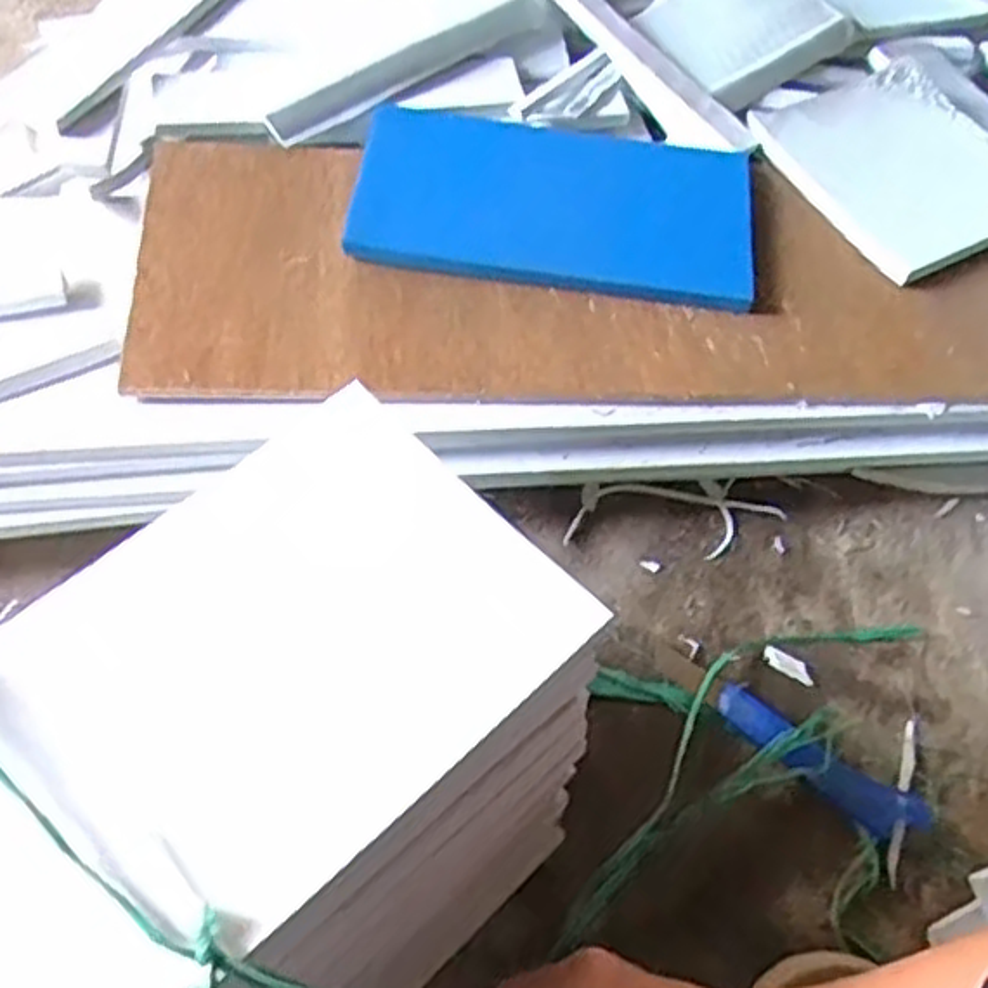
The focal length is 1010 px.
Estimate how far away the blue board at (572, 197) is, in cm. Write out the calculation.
Edges: (356, 181), (752, 233)
Physical span ≈ 29.0 cm
Apparent span = √((752 - 356)² + (233 - 181)²) = 399 px
Depth = focal length × physical span / apparent span = 1010 × 29.0 / 399 = 73.4 cm
